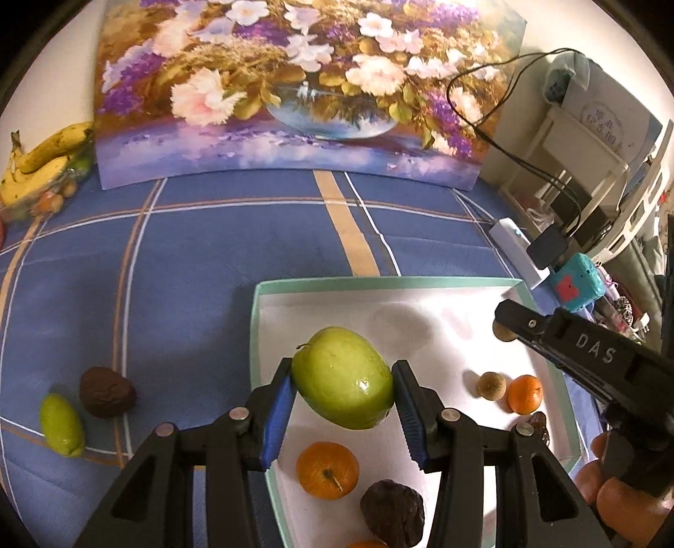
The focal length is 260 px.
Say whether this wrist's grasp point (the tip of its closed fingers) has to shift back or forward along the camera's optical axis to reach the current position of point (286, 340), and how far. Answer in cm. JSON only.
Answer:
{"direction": "forward", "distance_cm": 4.7}

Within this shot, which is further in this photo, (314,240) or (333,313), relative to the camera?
(314,240)

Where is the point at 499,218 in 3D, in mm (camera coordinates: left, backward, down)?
(-291, -396, -143)

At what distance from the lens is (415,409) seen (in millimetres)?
78

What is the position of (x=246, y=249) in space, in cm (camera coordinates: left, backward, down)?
(8.2, -21.1, -4.0)

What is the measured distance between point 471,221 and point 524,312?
26.7 cm

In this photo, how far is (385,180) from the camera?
0.34 meters

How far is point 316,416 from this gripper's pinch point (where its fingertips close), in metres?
0.05

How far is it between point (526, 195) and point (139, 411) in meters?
0.77

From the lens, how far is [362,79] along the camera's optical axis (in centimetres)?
22.9

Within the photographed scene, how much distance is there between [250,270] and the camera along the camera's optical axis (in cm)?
20.1

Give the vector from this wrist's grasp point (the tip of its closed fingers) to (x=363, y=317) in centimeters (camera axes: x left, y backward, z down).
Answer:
(-1.8, -7.3, -1.8)

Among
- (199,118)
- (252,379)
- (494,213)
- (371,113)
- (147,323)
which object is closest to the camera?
(252,379)

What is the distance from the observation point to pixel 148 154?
8.17 inches

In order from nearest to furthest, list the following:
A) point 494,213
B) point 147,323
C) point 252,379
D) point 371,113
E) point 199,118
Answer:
1. point 252,379
2. point 147,323
3. point 199,118
4. point 371,113
5. point 494,213

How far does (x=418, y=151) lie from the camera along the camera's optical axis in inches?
12.81

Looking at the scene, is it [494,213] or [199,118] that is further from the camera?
[494,213]

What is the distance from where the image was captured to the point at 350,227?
0.26 m

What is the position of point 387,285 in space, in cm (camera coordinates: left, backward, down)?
(-3.7, -20.1, -0.9)

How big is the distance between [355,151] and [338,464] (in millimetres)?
337

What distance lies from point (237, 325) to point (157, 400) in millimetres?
81

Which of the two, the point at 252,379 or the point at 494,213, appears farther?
the point at 494,213

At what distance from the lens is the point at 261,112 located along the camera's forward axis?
0.23 m

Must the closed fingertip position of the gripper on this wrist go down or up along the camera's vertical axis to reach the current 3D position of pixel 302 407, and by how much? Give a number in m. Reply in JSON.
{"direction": "down", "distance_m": 0.038}

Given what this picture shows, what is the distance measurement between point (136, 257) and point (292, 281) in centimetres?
15.2

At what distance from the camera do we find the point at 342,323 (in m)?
0.20

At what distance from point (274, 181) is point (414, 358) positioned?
0.24 meters
